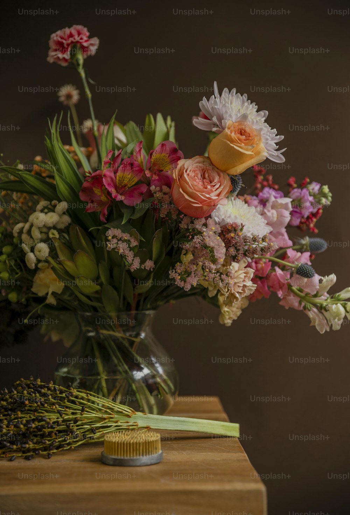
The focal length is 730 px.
**Taking depth into account, what's the distance between the yellow flower seen at <237, 148> and the pink carnation seen at <67, 42>? No need to be exact.**
29 centimeters

**I want to know how far the peach rose seen at <199, 187> is from the camera. No need to be exact.**
85 centimeters

**Roughly how far is the white chrysanthemum seen at <236, 113> from the glass vase seen at <121, 362> in the actual scene? No need to be exact.**
35 centimeters

**What depth would a depth sensor at the camera report for the white chrysanthemum seen at <236, 113>? No need to be exact.**
87 centimeters

